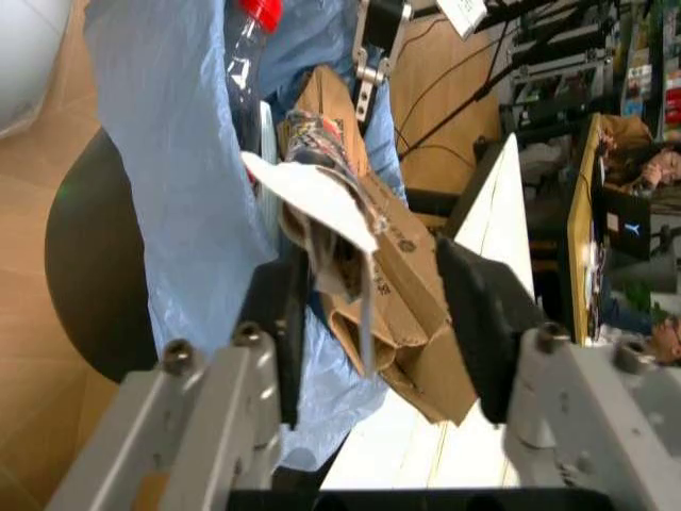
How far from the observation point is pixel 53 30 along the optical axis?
2.123ft

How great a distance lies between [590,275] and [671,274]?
152.6 centimetres

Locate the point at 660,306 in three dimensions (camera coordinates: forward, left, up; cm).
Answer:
(236.7, -224.5, -25.4)

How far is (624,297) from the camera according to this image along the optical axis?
2.46 m

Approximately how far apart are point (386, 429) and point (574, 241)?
141.0 centimetres

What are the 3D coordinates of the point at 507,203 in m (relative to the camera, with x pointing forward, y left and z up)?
(0.715, -0.355, 0.084)

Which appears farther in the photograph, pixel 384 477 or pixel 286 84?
pixel 384 477

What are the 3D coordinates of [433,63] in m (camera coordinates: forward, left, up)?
(1.909, -0.537, 0.809)

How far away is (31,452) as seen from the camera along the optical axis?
0.74m

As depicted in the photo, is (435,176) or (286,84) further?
(435,176)

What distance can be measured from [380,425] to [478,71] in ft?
7.91

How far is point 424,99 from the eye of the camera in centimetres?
184.2

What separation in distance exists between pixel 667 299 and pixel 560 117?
4.274ft

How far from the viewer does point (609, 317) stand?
219.0cm

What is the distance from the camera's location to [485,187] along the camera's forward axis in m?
0.63

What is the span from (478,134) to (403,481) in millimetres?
2305

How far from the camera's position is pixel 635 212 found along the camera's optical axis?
1631mm

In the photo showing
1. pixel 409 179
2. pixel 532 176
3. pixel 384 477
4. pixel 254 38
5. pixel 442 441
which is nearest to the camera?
pixel 254 38

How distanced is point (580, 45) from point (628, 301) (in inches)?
55.31

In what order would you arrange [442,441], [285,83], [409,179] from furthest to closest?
[409,179] → [442,441] → [285,83]

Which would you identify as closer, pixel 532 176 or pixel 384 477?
pixel 384 477

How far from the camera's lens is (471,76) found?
2253mm

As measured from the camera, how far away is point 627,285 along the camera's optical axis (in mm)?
2549
